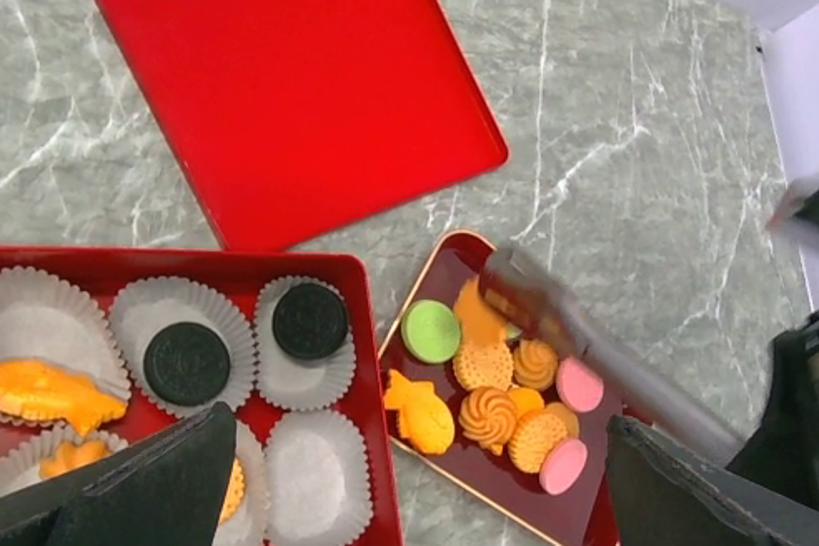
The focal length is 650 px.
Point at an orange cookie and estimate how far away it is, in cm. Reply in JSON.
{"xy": [540, 431], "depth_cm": 46.2}
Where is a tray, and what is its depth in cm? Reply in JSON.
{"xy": [307, 82], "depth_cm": 44.8}
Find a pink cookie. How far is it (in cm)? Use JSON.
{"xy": [581, 390], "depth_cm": 49.7}
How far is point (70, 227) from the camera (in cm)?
35.4
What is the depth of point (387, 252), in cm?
45.7
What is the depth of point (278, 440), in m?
0.38
